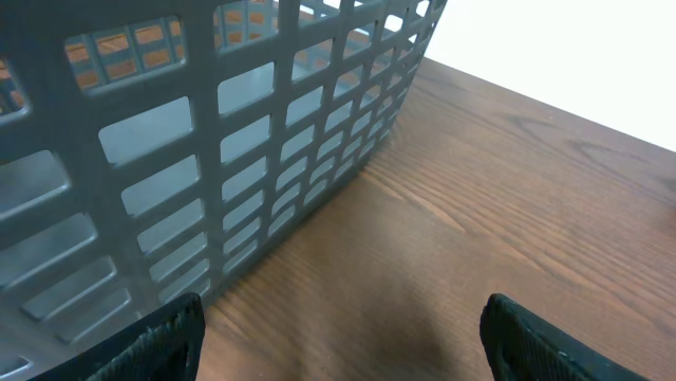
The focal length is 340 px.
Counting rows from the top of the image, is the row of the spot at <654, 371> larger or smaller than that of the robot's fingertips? The row number is larger for the spot at <654, 371>.
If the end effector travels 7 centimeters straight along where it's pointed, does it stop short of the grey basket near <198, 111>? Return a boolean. False
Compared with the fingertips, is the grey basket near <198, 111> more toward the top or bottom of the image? The grey basket near <198, 111> is nearer the top of the image than the fingertips.
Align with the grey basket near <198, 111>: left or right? Left for the grey basket near <198, 111>.
